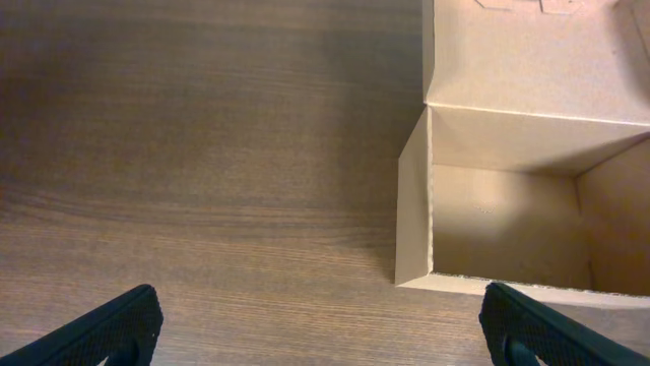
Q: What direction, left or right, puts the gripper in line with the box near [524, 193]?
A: right
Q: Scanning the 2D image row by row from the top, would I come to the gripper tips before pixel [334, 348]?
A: yes
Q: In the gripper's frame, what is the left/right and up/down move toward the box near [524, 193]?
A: 20.8 centimetres right, then 8.8 centimetres down
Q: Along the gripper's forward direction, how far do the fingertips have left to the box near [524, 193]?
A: approximately 23.3 centimetres
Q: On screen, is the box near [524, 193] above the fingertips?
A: yes
